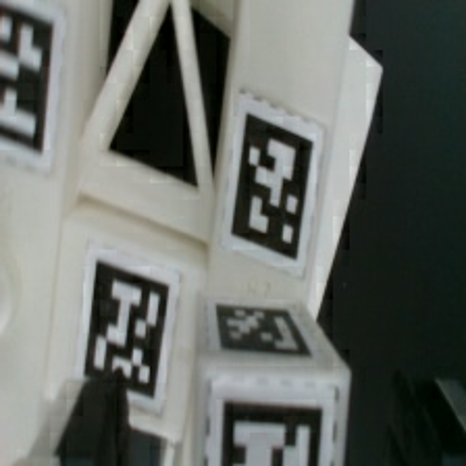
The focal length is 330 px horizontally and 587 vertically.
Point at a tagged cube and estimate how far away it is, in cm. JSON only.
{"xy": [273, 390], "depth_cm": 6.3}
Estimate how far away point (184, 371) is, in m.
0.095
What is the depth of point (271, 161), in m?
0.092
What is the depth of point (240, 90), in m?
0.089
